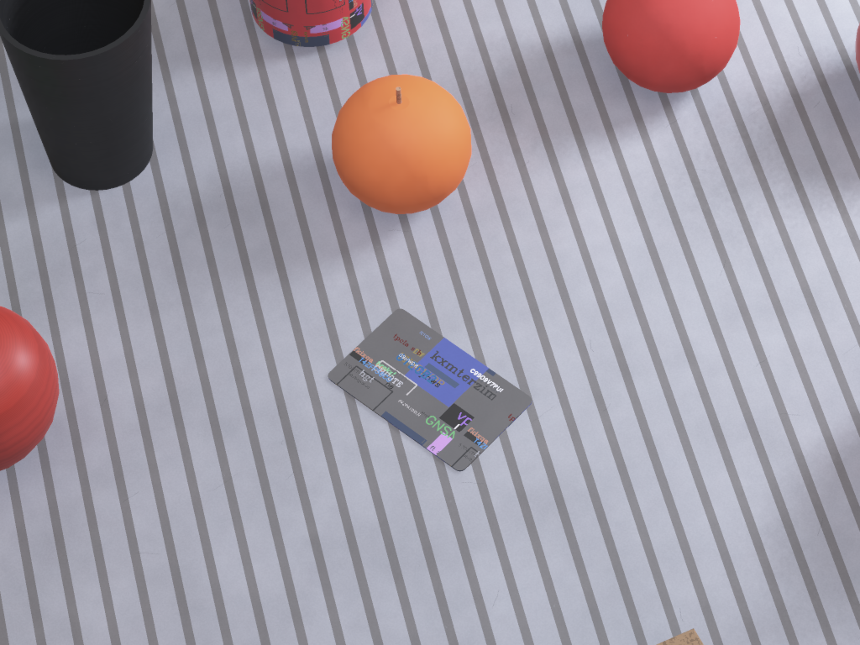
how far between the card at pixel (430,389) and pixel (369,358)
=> They're about 3 cm apart.
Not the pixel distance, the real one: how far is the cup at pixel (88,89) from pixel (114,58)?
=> It's about 2 cm.
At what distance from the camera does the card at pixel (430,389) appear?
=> That's 134 cm.
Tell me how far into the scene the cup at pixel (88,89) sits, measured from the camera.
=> About 135 cm.
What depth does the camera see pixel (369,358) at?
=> 136 cm, roughly.
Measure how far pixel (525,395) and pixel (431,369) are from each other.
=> Close to 5 cm.
